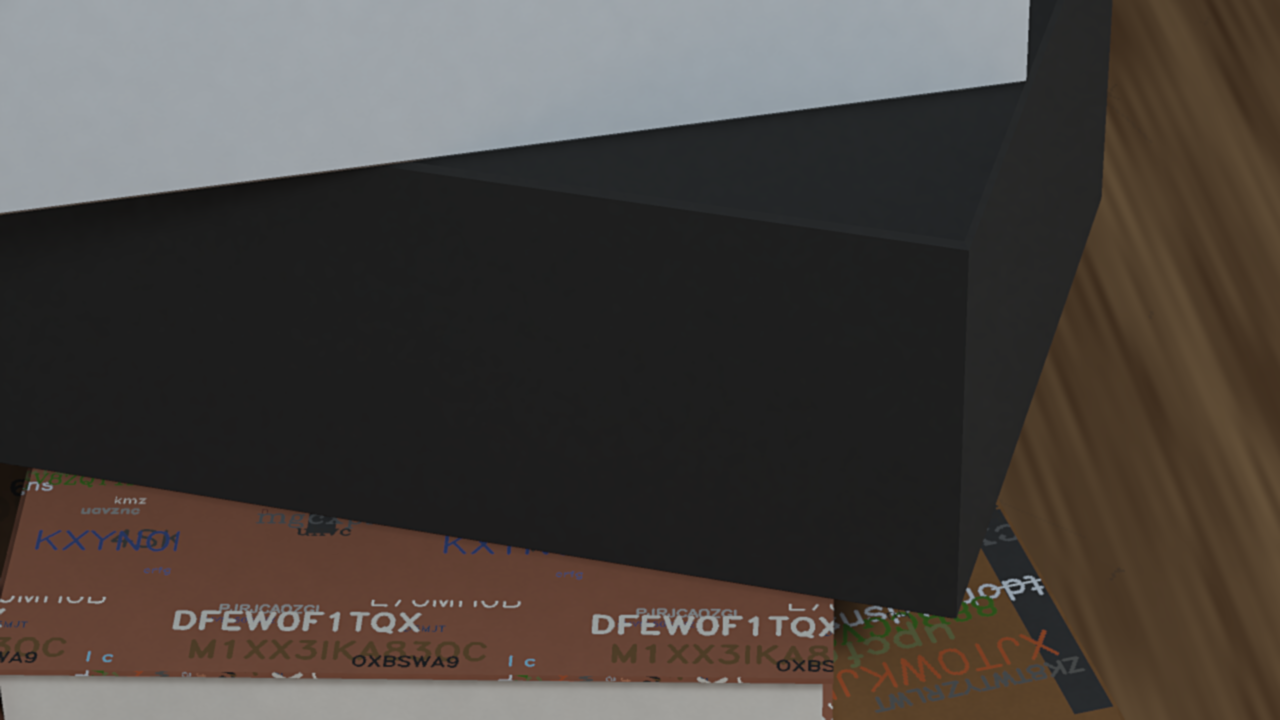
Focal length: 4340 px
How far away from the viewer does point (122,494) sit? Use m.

0.629m

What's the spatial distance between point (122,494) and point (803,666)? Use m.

0.105m

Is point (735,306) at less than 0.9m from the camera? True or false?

True

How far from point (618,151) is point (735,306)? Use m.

0.026m

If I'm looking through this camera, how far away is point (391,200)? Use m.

0.586m

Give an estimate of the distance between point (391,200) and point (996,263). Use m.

0.082m

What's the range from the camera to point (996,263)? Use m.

0.589m

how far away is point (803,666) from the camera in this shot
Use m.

0.595m

